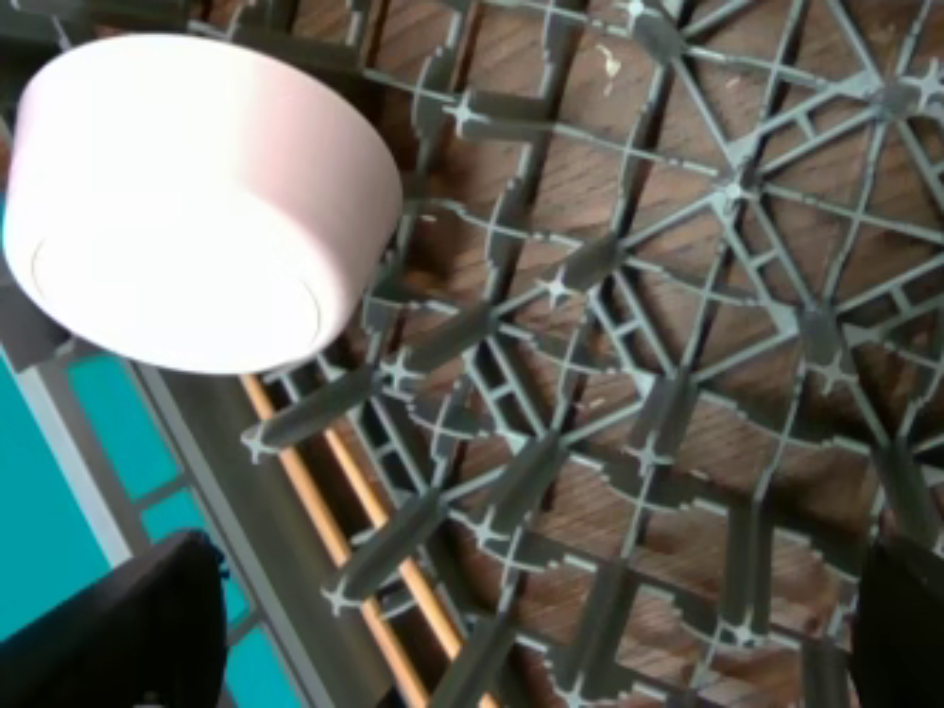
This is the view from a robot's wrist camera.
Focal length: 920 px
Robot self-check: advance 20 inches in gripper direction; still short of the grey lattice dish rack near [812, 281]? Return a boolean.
False
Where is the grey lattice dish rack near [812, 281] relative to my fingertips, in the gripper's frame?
3.6 inches right, 2.7 inches down, 8.1 inches forward.
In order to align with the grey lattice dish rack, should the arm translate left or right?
Right.
